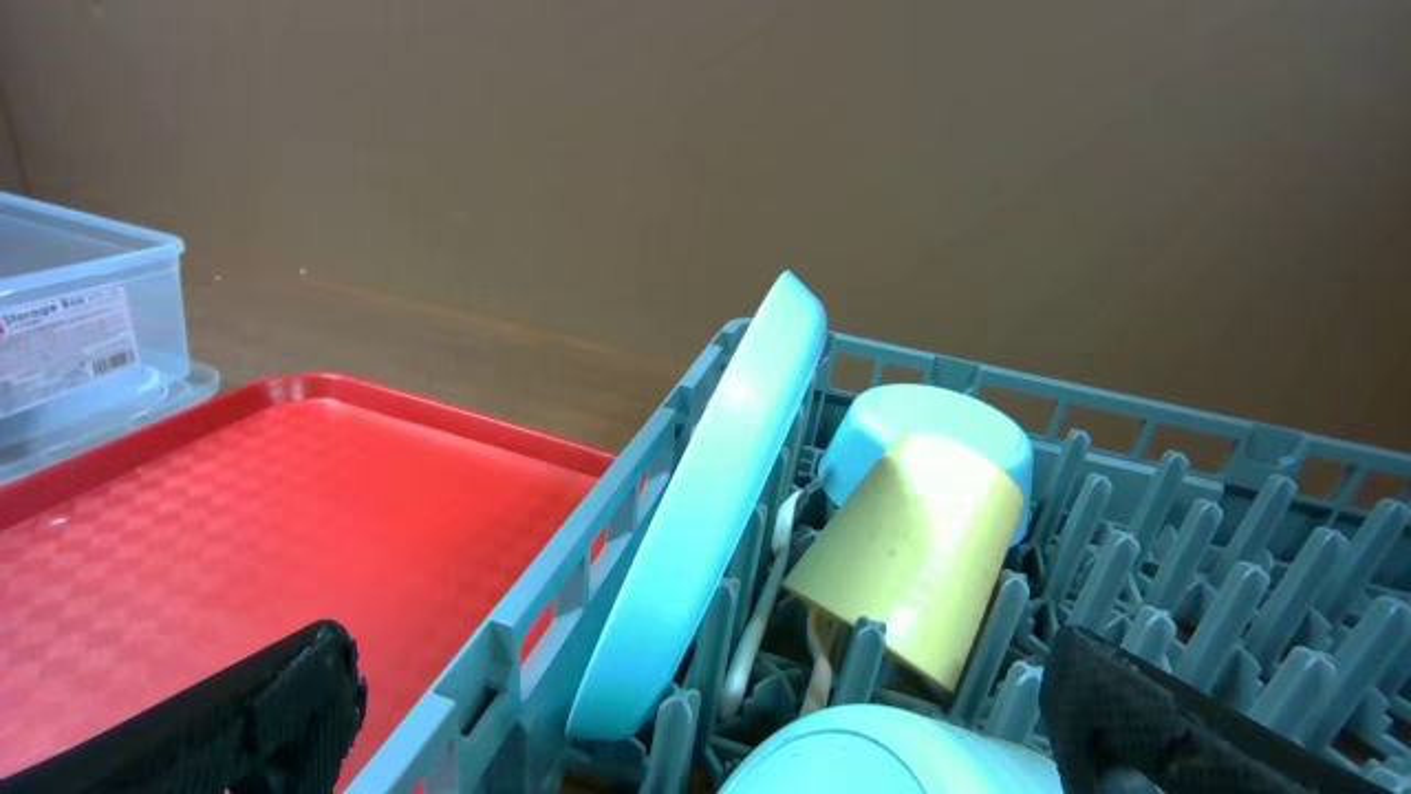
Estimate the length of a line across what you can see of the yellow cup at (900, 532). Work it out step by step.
Actual size ≈ 6.1 cm
Endpoints: (849, 500), (991, 590)
Apparent size = √((991 - 849)² + (590 - 500)²) = 168 px
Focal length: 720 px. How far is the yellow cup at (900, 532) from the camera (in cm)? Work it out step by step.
Depth = focal length · actual size / apparent size = 720 · 6.1 / 168 = 26.1 cm
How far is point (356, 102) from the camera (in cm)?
65.9
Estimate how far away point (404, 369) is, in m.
0.580
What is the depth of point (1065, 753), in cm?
8.9
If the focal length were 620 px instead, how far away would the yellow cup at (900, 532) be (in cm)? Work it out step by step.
Depth = focal length · actual size / apparent size = 620 · 6.1 / 168 = 22.5 cm
